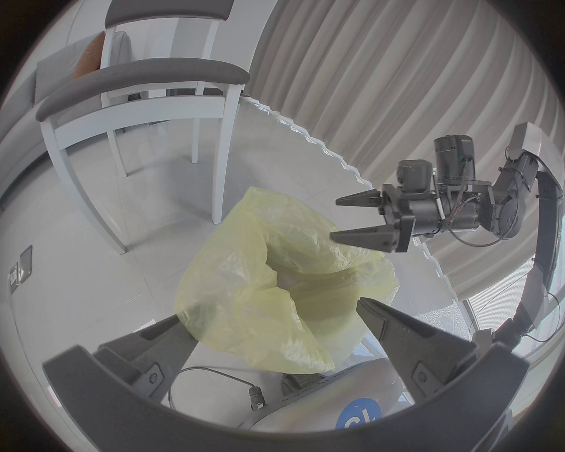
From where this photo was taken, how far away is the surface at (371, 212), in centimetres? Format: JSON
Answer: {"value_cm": 96.4}
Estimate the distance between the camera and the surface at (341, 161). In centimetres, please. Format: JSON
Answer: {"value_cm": 128.5}
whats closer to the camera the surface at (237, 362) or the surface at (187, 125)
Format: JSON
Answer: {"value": "surface at (237, 362)"}
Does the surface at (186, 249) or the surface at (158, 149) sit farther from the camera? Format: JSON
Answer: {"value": "surface at (158, 149)"}
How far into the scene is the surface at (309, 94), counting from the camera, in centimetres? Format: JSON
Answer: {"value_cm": 111.8}
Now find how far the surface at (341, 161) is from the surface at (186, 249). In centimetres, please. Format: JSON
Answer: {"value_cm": 138.4}
